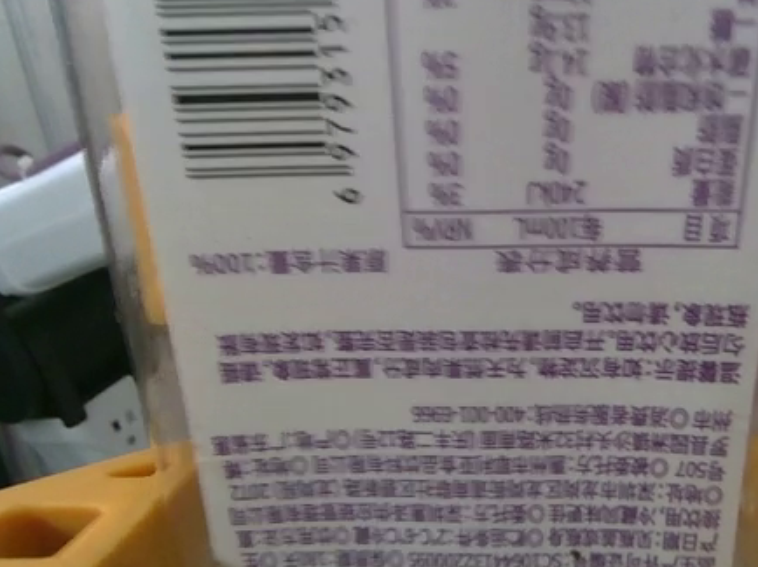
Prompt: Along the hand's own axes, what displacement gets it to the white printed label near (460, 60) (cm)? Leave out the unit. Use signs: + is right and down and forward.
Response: (-0.2, -6.0, -1.5)

